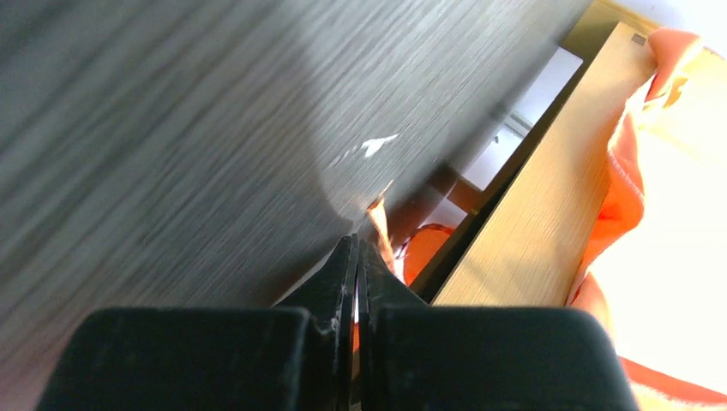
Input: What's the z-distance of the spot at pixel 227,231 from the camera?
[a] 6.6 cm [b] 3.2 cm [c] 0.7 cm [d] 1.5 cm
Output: [a] 6.6 cm
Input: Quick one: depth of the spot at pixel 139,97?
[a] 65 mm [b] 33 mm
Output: [b] 33 mm
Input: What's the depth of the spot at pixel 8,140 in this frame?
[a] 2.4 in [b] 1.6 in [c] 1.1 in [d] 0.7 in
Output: [c] 1.1 in
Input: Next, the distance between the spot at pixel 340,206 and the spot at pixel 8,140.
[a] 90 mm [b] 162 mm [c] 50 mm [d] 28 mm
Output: [a] 90 mm
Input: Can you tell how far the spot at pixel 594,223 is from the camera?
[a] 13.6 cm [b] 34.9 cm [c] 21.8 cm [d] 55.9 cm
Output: [c] 21.8 cm
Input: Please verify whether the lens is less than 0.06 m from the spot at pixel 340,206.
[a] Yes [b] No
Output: [b] No
